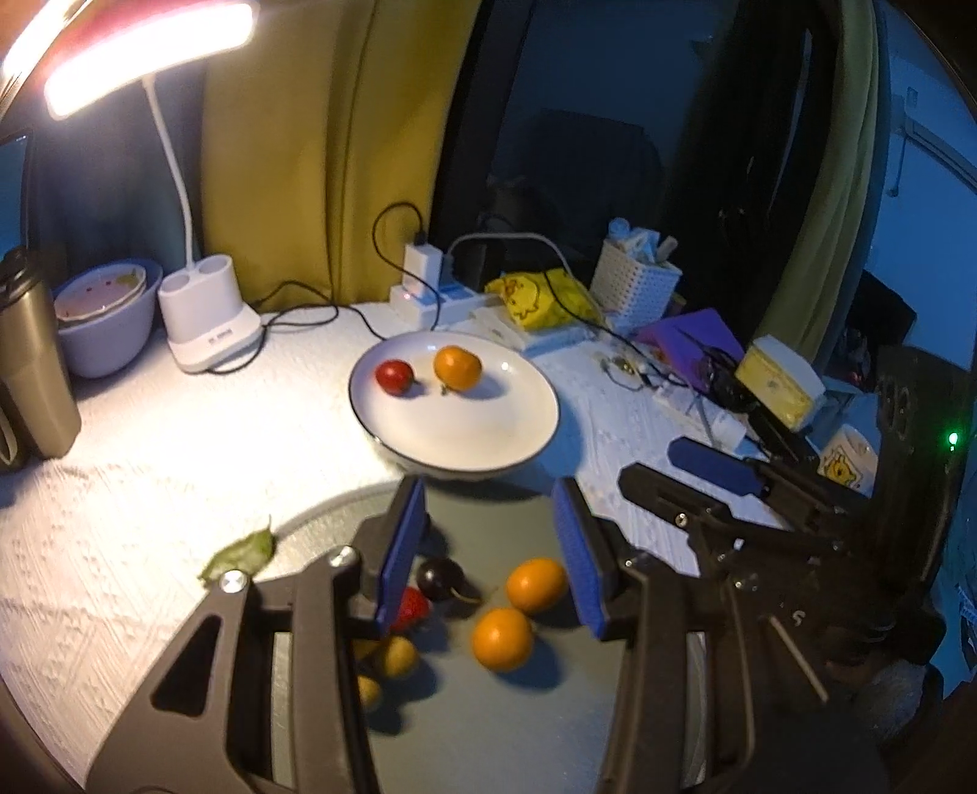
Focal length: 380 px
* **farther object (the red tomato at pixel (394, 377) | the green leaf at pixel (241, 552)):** red tomato
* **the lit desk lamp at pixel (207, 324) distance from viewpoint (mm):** 303
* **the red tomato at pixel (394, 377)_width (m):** 0.033
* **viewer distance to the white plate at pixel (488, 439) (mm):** 305
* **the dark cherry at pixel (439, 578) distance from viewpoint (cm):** 18.5
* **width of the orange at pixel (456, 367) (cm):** 4.5
